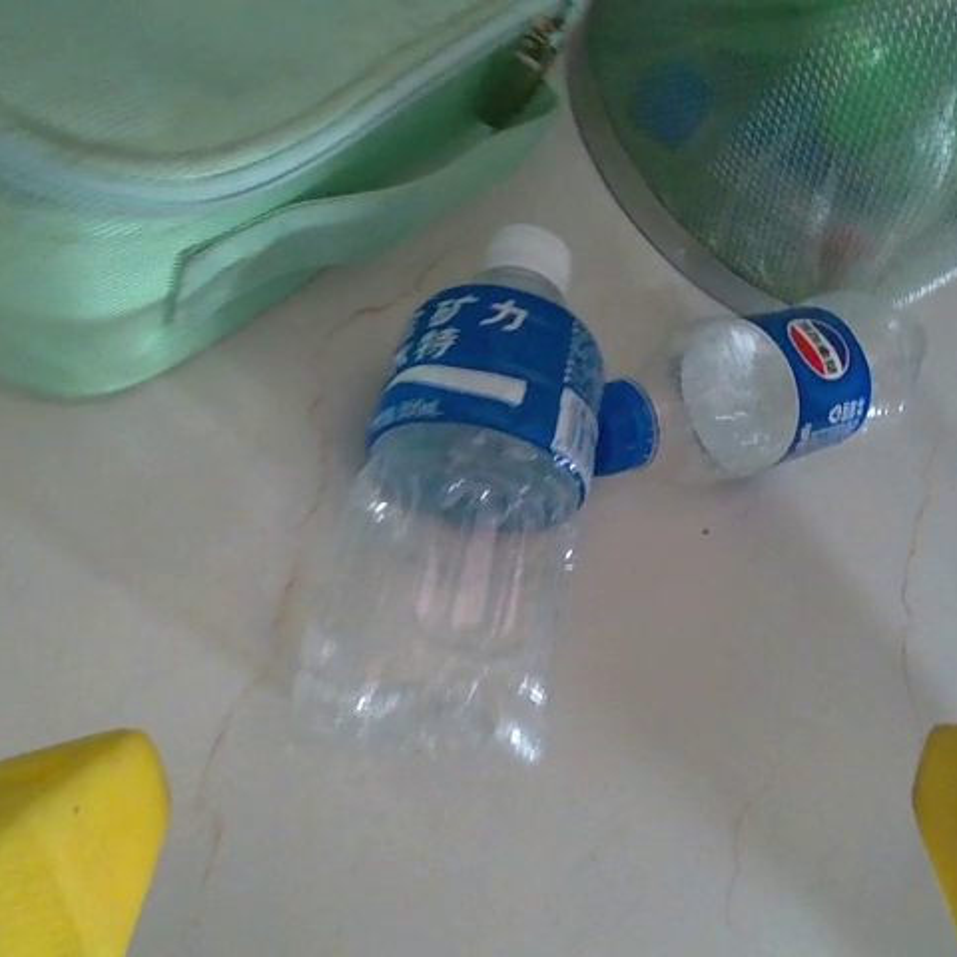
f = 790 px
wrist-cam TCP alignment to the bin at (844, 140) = 11.0cm right / 6.0cm up.
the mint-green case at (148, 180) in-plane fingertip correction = 7.0cm left / 5.9cm up.
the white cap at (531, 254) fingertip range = 18.1cm.
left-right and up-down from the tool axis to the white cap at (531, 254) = 0.1cm left / 2.9cm up.
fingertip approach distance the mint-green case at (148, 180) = 8.0cm.
